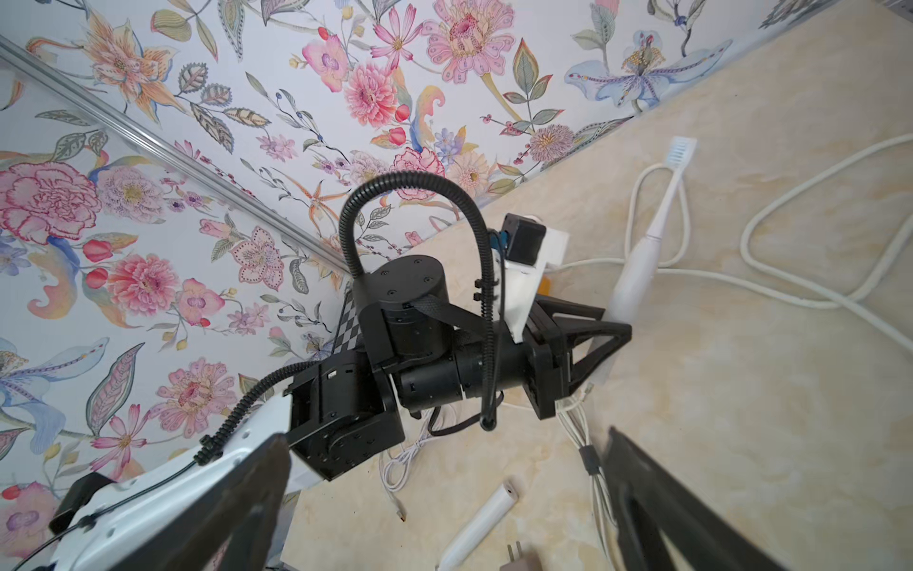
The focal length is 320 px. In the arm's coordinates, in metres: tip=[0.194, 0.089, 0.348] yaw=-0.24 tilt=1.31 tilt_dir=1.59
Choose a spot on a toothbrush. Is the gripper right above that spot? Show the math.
Toothbrush: at (638, 272)
Where the gripper would land: (713, 547)
Offset right in the image ≈ 0.054 m (measured parallel to the ground, though from here the point appears left of the landing spot)
Offset up in the image ≈ 0.158 m
Image right, in the arm's axes = (cos(yaw), sin(yaw)) = (cos(-0.24), sin(-0.24)) = (0.971, -0.238)
Image up, in the arm's axes = (-sin(yaw), cos(yaw)) = (0.238, 0.971)
Move = offset right × image right + offset up × image up = 0.054 × (0.971, -0.238) + 0.158 × (0.238, 0.971) = (0.090, 0.141) m
New position = tip + move = (0.194, 0.089) + (0.090, 0.141) = (0.284, 0.230) m
Distance to move = √(0.090² + 0.141²) = 0.167 m
Lined up (within 0.02 m)? 0.167 ≥ 0.02, so no
